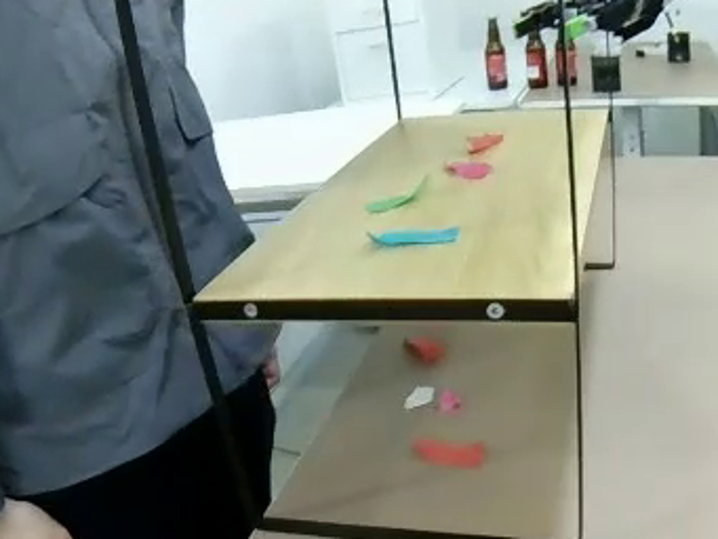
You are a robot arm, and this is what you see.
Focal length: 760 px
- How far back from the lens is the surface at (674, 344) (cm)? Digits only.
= 58.1
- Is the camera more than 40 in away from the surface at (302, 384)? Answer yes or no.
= Yes
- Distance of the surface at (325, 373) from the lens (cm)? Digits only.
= 218.9
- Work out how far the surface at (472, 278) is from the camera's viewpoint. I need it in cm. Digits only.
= 36.8
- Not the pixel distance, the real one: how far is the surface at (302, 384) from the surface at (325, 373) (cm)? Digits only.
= 8.0
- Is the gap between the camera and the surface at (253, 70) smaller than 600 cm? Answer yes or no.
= Yes
